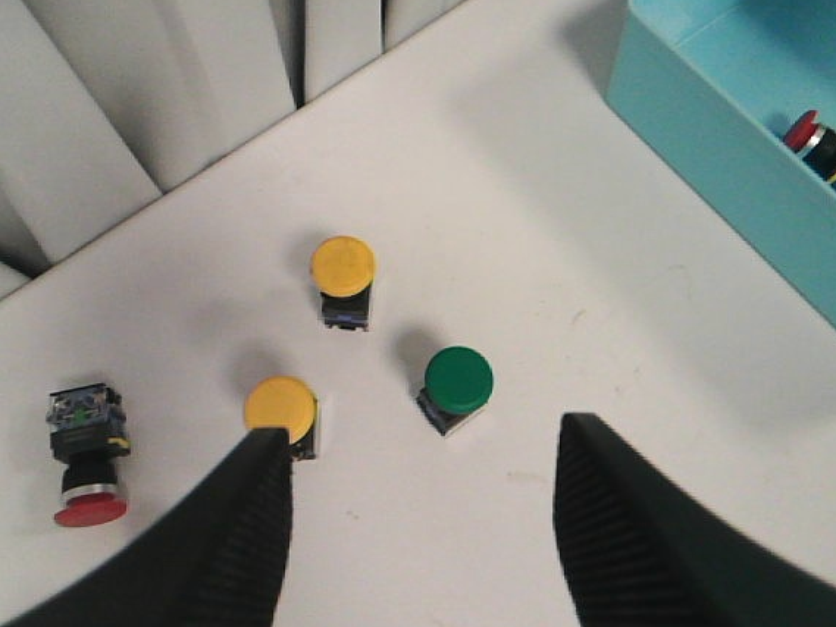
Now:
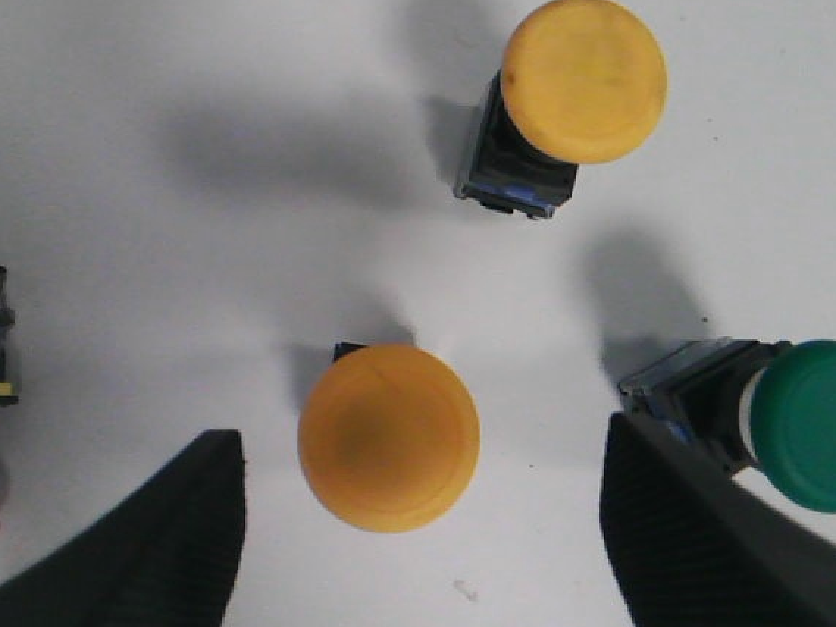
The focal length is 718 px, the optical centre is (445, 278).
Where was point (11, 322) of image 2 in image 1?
[124, 418]
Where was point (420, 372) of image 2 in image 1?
[289, 383]
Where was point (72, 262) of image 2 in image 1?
[152, 387]
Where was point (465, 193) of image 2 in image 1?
[327, 323]
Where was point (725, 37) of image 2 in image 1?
[448, 232]
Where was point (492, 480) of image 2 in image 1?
[360, 459]
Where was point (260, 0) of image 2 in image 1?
[228, 257]
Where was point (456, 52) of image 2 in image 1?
hidden
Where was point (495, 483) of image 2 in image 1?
[362, 460]
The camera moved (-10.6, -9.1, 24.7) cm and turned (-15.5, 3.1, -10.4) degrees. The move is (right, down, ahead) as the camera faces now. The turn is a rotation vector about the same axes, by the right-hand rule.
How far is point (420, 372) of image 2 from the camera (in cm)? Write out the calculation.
Same point in image 1: (289, 383)
Lens distortion: small
With the camera's turn undone = (289, 383) rotated by (15.5, -3.1, 10.4) degrees = (248, 155)
Shift in y = 155 − 372 = -217 px
Pixels from centre = 155 − 278 = -123 px
Depth = (focal length × move down − pixels from centre × move ahead) ÷ shift = (718 × (-9.1) − (-123) × 24.7) ÷ (-217) = (-6533.8 − (-3038.1)) ÷ (-217) = -3495.7 ÷ (-217) = 16.1 cm
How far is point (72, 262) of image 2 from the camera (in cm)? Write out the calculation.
Same point in image 1: (152, 387)
Lens distortion: small
With the camera's turn undone = (152, 387) rotated by (15.5, -3.1, 10.4) degrees = (106, 133)
Shift in y = 133 − 262 = -129 px
Pixels from centre = 133 − 278 = -145 px
Depth = (focal length × move down − pixels from centre × move ahead) ÷ shift = (718 × (-9.1) − (-145) × 24.7) ÷ (-129) = (-6533.8 − (-3581.5)) ÷ (-129) = -2952.3 ÷ (-129) = 22.9 cm
